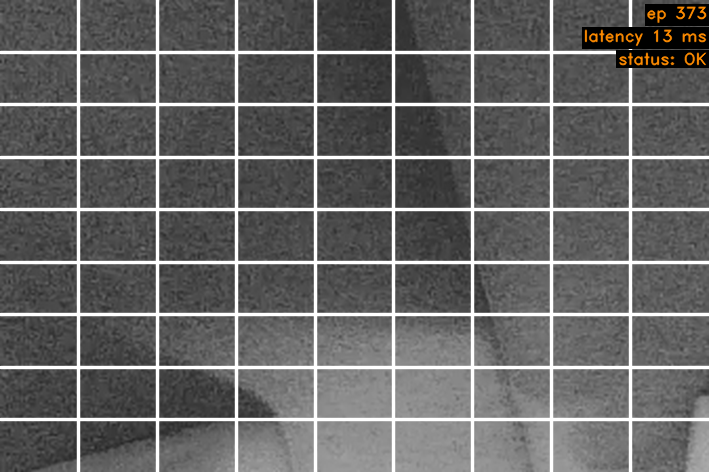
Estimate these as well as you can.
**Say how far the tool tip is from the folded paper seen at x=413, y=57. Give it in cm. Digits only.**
4.5

